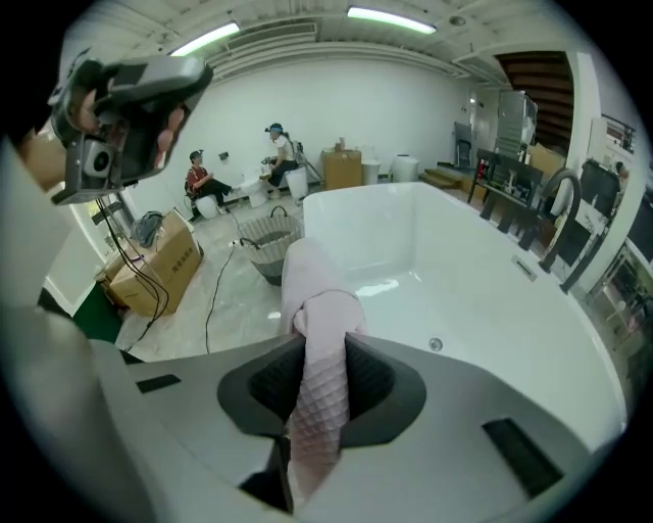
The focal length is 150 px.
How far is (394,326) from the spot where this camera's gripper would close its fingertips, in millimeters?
728

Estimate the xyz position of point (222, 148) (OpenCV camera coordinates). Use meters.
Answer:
(-2.035, -2.186, 2.335)

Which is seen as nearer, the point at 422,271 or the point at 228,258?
the point at 422,271

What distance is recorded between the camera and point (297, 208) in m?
2.190

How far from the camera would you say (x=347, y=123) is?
7.671 ft

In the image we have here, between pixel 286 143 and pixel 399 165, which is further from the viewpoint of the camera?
pixel 399 165

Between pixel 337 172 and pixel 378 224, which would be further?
pixel 337 172

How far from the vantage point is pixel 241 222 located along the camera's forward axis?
2.142 m

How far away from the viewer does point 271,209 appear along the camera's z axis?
2324 mm

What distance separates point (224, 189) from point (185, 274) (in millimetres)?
1987

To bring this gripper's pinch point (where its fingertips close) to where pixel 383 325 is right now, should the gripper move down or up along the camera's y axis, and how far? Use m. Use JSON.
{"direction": "down", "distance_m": 0.273}

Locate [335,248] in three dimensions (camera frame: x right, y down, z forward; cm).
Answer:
(5.1, -5.7, 84.6)

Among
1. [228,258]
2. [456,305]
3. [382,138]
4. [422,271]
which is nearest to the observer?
[456,305]

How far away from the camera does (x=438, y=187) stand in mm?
2392

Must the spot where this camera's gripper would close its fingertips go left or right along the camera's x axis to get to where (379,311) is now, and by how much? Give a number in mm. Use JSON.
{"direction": "right", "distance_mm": 284}

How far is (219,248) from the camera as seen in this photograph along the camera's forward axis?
1616 mm

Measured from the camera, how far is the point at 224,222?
2.263 metres

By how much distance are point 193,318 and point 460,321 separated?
1695mm

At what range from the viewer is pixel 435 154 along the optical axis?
2.729m

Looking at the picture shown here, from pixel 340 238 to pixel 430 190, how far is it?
57.0 centimetres

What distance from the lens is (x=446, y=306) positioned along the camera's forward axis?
64.5 centimetres

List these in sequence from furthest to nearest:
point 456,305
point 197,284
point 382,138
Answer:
point 382,138, point 197,284, point 456,305

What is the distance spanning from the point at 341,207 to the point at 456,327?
2.728ft

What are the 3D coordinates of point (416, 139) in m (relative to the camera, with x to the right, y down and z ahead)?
(1.937, -2.554, 2.529)

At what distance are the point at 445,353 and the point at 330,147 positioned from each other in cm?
335.0

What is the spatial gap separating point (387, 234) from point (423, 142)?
3441mm

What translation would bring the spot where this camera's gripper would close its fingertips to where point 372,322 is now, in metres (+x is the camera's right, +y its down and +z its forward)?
(0.241, 0.262, 0.616)
